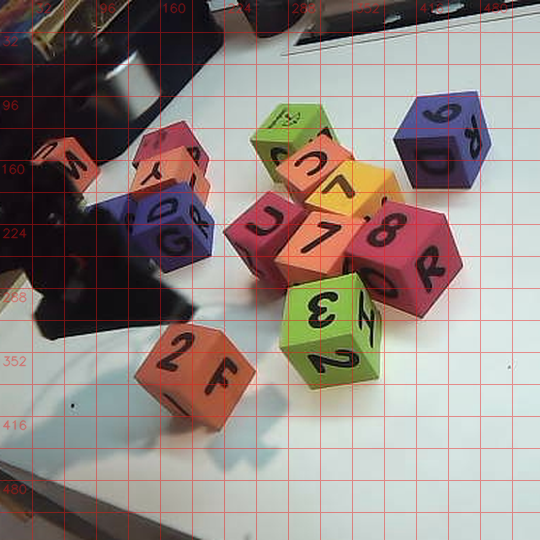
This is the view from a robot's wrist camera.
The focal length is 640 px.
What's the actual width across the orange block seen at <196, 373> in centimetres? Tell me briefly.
About 7.0 centimeters.
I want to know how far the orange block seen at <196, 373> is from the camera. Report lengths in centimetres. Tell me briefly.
Roughly 41.3 centimeters from the viewpoint.
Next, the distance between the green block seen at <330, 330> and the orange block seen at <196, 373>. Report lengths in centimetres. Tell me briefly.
Straight line: 9.5 centimeters.
